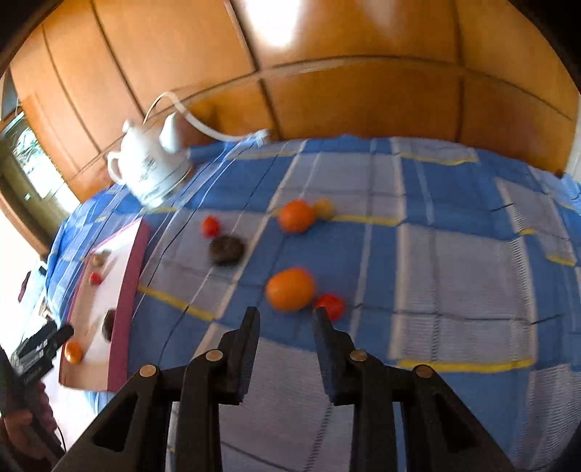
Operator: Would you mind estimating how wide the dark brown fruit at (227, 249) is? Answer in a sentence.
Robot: The width across the dark brown fruit at (227, 249) works out to 41 mm.
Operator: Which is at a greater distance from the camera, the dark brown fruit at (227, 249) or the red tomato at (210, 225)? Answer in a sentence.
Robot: Of the pair the dark brown fruit at (227, 249) and the red tomato at (210, 225), the one farther out is the red tomato.
